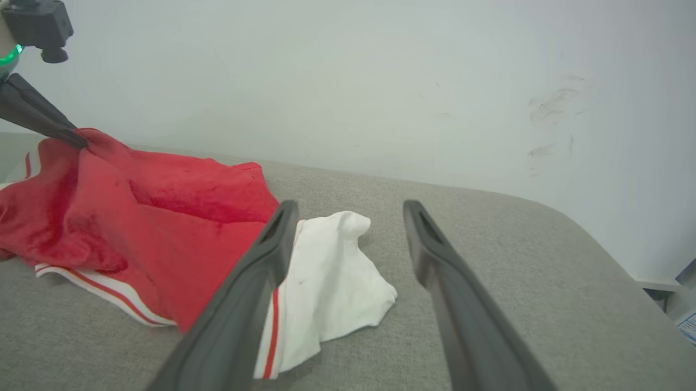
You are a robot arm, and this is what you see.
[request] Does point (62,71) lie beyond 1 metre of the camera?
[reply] no
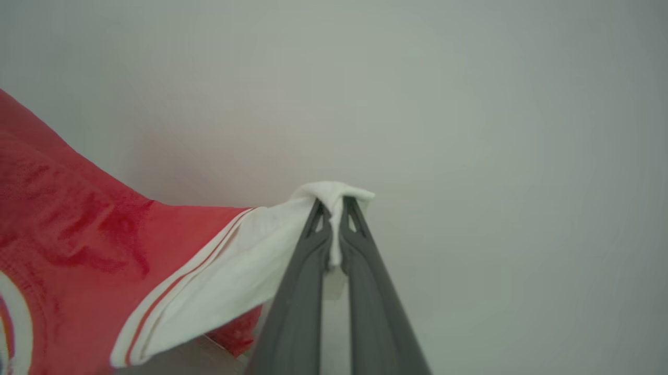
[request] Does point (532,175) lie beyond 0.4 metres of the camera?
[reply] no
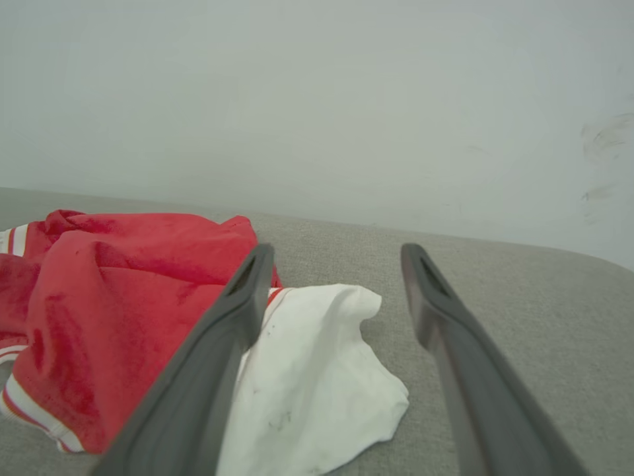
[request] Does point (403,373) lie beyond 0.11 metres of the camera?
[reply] yes
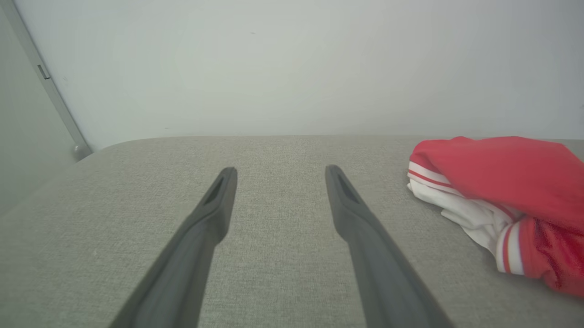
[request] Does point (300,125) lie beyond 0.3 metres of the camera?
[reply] yes
